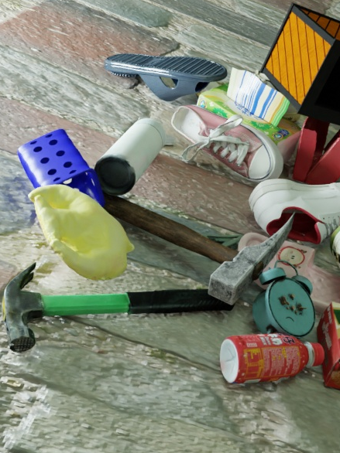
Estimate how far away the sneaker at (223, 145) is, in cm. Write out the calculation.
Edges: (171, 123), (283, 164)
Actual size across the view ≈ 21.8 cm
Size in pixels = √((283 - 171)² + (164 - 123)²) = 119 px
Focal length ≈ 710 px
Distance = focal length · actual size / size in pixels = 710 · 21.8 / 119 = 130.1 cm
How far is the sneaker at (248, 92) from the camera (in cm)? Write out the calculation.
Edges: (201, 91), (286, 112)
Actual size across the view ≈ 18.3 cm
Size in pixels = √((286 - 201)² + (112 - 91)²) = 88 px
Distance = focal length · actual size / size in pixels = 710 · 18.3 / 88 = 147.6 cm
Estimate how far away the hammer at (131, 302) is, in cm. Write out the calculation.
Edges: (9, 349), (228, 305)
Actual size across the view ≈ 29.8 cm
Size in pixels = √((228 - 9)² + (349 - 305)²) = 223 px
Distance = focal length · actual size / size in pixels = 710 · 29.8 / 223 = 94.9 cm
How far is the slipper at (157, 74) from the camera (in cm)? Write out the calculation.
Edges: (104, 67), (227, 73)
Actual size across the view ≈ 24.9 cm
Size in pixels = √((227 - 104)² + (73 - 67)²) = 123 px
Distance = focal length · actual size / size in pixels = 710 · 24.9 / 123 = 143.7 cm
